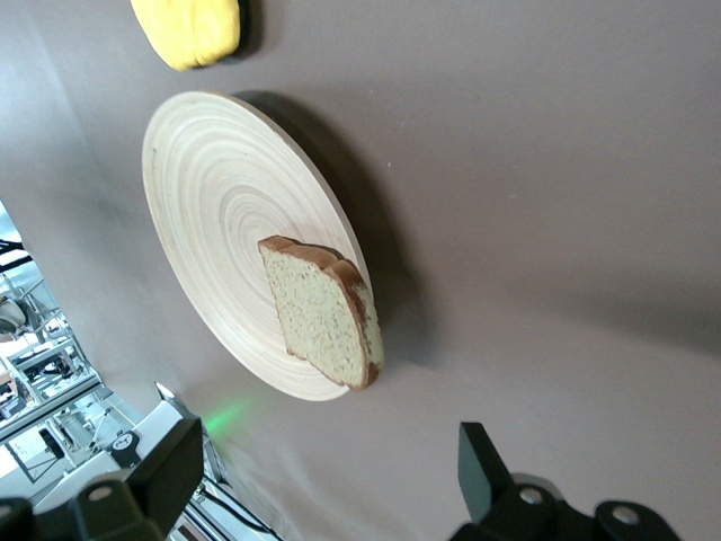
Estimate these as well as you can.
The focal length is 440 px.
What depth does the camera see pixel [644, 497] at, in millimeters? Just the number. 280
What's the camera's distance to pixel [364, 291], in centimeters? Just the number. 29.1
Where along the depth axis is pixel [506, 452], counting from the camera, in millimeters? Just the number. 345
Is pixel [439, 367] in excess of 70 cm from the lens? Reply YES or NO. NO
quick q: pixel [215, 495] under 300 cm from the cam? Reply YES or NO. YES
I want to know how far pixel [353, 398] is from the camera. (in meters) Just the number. 0.455
